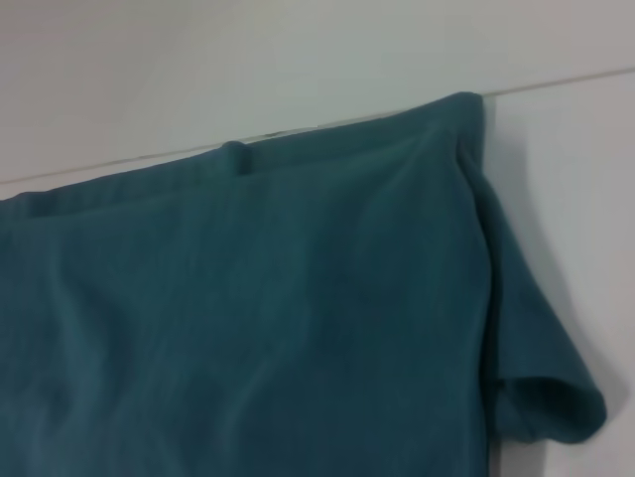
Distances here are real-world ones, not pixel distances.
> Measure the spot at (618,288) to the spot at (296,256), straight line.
~6.5 inches
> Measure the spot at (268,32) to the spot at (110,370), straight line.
~11.1 inches
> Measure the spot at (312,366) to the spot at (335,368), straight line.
~0.5 inches
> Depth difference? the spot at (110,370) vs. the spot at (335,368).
~2.6 inches
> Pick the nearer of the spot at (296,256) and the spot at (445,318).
the spot at (445,318)
